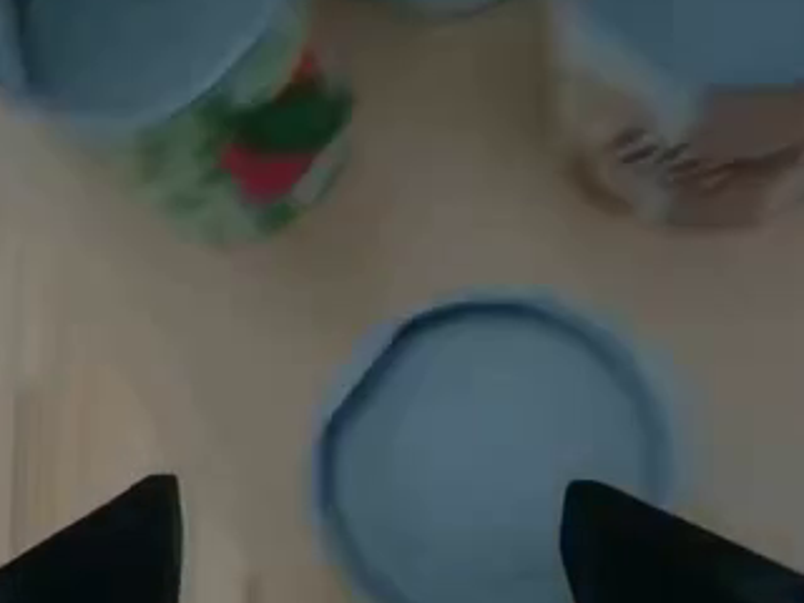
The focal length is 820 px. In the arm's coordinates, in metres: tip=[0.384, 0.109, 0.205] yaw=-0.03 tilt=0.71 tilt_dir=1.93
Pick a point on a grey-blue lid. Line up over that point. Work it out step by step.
Grey-blue lid: at (498, 403)
Going straight down, the gripper lands at: (439, 549)
Gap right in the picture ≈ 0.012 m
Gap up in the picture ≈ 0.025 m
Picture right, in the arm's axes = (cos(yaw), sin(yaw)) = (cos(-0.03), sin(-0.03)) = (1.000, -0.030)
Picture up, in the arm's axes = (-sin(yaw), cos(yaw)) = (0.030, 1.000)
Move = gap right × picture right + gap up × picture up = 0.012 × (1.000, -0.030) + 0.025 × (0.030, 1.000) = (0.013, 0.025) m
Goal = tip + move = (0.384, 0.109) + (0.013, 0.025) = (0.397, 0.134) m
Distance to move = √(0.013² + 0.025²) = 0.028 m
Lined up before moving (within 0.02 m)? 0.028 ≥ 0.02, so no
